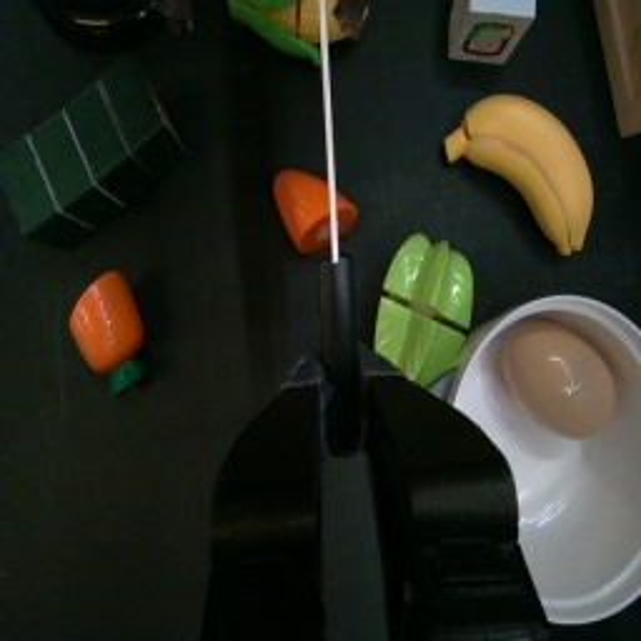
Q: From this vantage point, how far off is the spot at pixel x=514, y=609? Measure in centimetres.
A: Estimated at 6.5 cm.
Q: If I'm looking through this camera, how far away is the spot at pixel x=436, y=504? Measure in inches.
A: About 2.8 in.
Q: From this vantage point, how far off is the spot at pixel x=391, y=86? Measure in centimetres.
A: Roughly 24.5 cm from the viewpoint.
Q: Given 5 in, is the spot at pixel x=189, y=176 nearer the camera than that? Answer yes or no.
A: no
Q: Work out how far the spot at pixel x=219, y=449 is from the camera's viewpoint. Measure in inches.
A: It's roughly 9.3 in from the lens.
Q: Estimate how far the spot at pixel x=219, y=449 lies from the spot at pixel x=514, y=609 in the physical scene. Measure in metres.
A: My estimate is 0.196 m.
